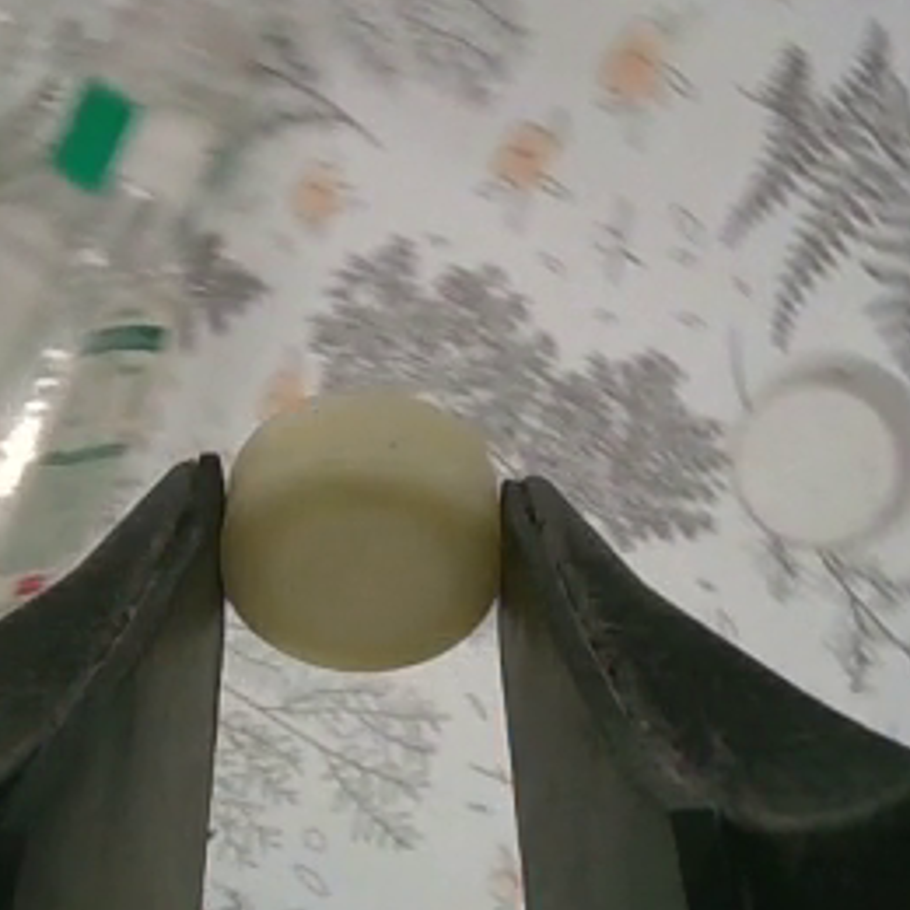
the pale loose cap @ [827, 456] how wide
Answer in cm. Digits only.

3.8

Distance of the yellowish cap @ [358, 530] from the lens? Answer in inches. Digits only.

5.5

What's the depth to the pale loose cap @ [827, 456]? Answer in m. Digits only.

0.322

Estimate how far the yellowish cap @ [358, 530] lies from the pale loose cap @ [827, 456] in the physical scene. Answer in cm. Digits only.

21.2

